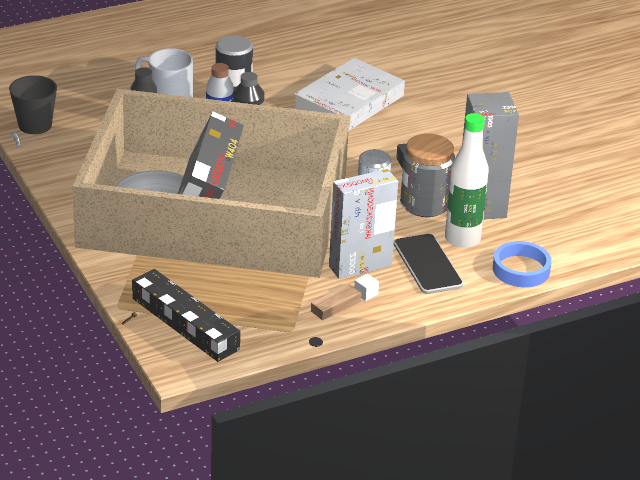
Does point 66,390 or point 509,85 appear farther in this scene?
point 66,390

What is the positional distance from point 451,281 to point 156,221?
47.8 cm

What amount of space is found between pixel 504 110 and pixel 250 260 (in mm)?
477

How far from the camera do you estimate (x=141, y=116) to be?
10.806 ft

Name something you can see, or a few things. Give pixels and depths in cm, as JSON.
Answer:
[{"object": "block", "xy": [335, 302], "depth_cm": 299.6}, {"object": "bottle", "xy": [468, 187], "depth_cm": 308.8}]

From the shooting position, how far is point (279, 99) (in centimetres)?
350.4

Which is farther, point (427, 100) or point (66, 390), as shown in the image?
point (66, 390)

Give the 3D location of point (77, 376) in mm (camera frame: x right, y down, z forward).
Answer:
(-512, 288, 4073)

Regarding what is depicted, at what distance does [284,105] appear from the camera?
3488 mm

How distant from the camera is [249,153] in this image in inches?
130.09

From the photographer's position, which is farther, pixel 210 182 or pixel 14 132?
pixel 14 132

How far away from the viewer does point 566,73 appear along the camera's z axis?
3.62m

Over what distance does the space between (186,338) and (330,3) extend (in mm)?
1085

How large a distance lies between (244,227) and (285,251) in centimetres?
7.6

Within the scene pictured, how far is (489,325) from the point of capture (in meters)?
4.27

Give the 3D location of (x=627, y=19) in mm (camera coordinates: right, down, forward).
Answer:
(605, -434, 3796)

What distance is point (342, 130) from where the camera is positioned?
3.21 meters

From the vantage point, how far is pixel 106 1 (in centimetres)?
537.7
